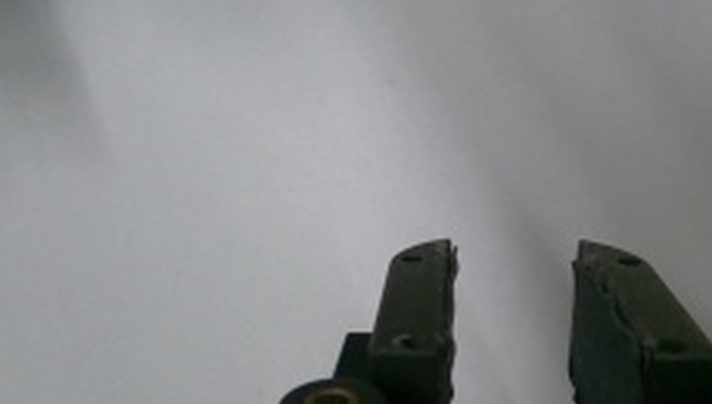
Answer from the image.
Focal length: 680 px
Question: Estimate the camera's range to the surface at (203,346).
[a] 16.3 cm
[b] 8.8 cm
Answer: a

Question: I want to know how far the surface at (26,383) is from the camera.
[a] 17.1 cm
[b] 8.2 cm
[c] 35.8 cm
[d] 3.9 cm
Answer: a

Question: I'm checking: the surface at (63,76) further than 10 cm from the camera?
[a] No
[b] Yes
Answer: b

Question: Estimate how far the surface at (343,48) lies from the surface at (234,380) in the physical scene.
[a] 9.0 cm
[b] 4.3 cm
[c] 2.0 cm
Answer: a

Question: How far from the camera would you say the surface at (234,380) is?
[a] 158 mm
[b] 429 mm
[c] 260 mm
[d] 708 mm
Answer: a

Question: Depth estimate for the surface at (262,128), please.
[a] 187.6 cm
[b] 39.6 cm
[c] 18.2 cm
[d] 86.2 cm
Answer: c

